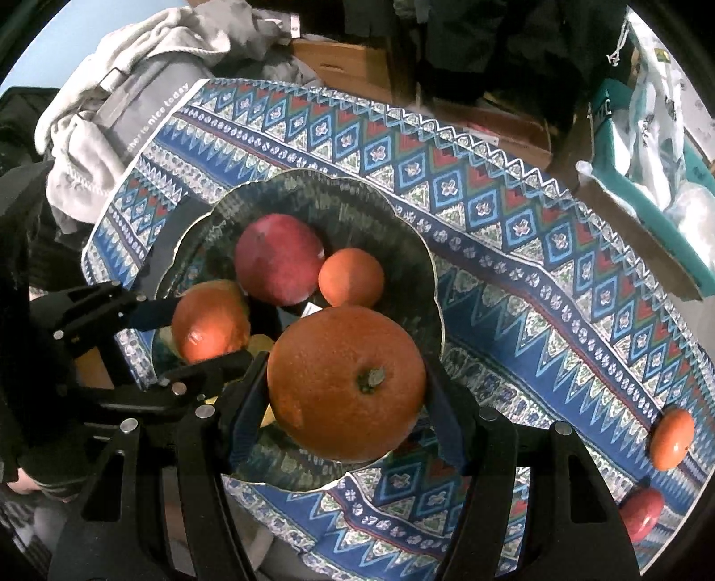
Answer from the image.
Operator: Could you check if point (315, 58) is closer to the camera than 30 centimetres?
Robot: Nope
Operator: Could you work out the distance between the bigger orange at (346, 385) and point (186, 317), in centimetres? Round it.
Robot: 10 centimetres
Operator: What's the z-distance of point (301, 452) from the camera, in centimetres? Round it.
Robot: 20 centimetres
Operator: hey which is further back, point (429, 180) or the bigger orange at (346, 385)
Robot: Point (429, 180)
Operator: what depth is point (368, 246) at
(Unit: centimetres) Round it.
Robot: 23 centimetres
